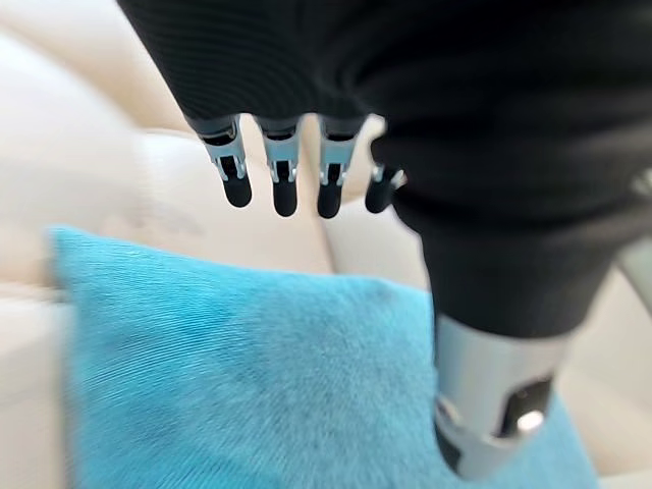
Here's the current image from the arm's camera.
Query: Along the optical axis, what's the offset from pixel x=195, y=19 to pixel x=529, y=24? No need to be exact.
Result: about -2 centimetres
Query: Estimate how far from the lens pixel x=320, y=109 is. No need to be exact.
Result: about 8 centimetres
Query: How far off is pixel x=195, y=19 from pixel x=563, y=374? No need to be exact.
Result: about 41 centimetres
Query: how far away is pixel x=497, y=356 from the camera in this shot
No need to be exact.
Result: about 6 centimetres
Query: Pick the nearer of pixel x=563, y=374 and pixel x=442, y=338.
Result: pixel x=442, y=338
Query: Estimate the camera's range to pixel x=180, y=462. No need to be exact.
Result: about 14 centimetres
